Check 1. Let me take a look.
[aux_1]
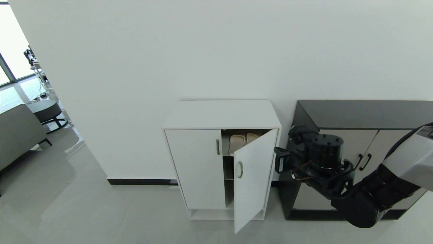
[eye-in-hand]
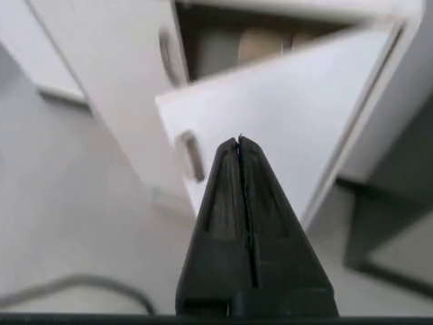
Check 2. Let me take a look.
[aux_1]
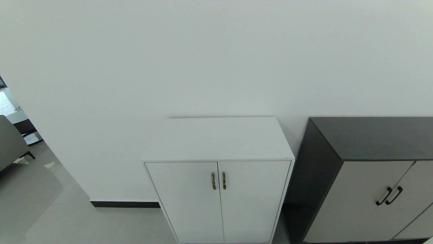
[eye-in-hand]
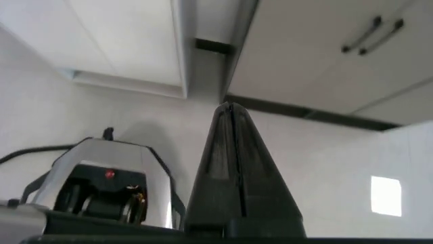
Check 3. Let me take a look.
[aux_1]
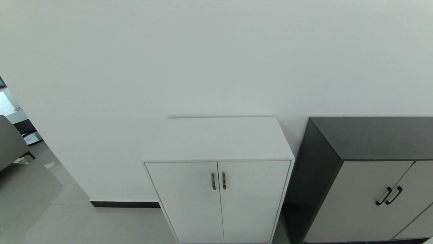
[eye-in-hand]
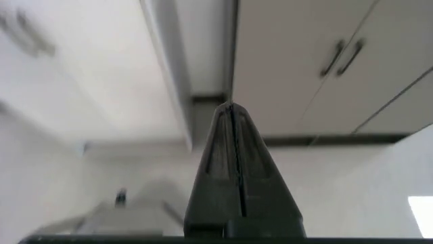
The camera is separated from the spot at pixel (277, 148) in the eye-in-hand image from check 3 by 97.9 centimetres.
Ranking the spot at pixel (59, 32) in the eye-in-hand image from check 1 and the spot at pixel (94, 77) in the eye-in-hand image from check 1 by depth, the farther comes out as the spot at pixel (94, 77) in the eye-in-hand image from check 1.
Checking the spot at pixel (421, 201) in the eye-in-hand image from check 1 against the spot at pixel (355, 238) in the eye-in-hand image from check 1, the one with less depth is the spot at pixel (421, 201) in the eye-in-hand image from check 1.
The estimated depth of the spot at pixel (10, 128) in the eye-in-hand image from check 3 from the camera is 94.7 centimetres.
